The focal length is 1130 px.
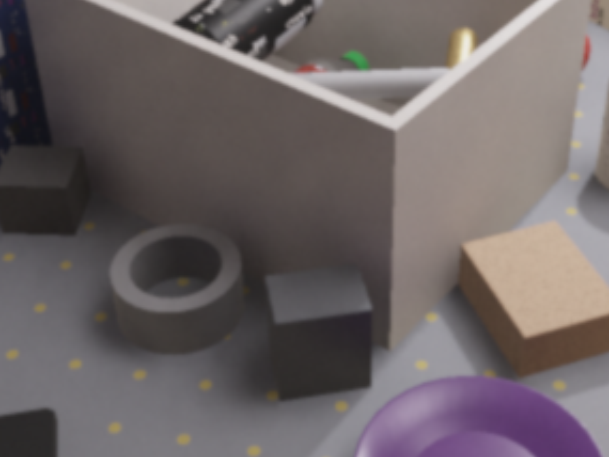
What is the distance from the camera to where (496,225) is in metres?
1.001

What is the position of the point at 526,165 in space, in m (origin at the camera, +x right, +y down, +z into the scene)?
(0.199, -0.056, 1.002)

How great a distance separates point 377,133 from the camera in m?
0.792

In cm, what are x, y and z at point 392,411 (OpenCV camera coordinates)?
(6.5, 13.5, 84.8)

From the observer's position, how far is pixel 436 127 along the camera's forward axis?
0.827 metres

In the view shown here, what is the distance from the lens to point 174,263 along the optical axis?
983 millimetres

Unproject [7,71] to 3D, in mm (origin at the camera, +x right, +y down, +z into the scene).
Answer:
(-276, -147, 1052)

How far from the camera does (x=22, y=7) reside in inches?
40.76

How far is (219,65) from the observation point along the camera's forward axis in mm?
866

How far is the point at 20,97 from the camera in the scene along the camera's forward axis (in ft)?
3.538

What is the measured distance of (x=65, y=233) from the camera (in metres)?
1.040

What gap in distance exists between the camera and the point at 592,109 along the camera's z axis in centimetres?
117.3
